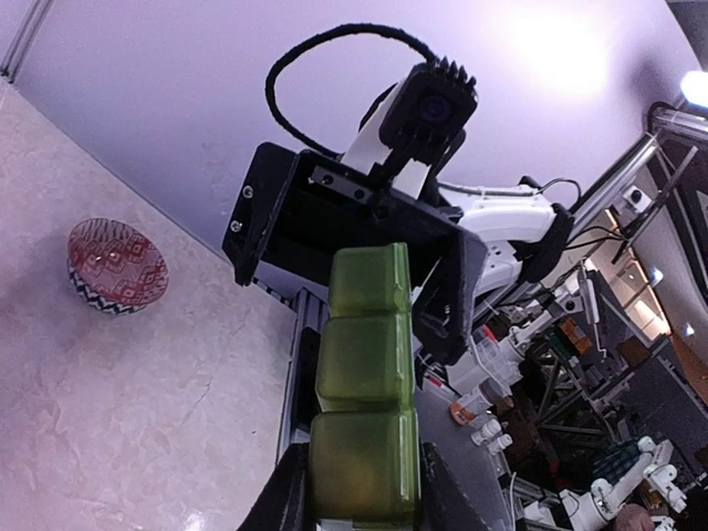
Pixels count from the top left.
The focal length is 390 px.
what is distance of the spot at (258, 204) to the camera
approximately 19.3 centimetres

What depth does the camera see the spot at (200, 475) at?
approximately 30.3 centimetres

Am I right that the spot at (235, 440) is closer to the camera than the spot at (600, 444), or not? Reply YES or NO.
YES

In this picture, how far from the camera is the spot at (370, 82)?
approximately 56.0 centimetres

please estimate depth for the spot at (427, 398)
approximately 73.7 centimetres

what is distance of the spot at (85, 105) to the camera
approximately 53.7 centimetres

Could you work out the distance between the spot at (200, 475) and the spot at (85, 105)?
approximately 62.6 centimetres

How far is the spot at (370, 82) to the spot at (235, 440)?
approximately 52.4 centimetres

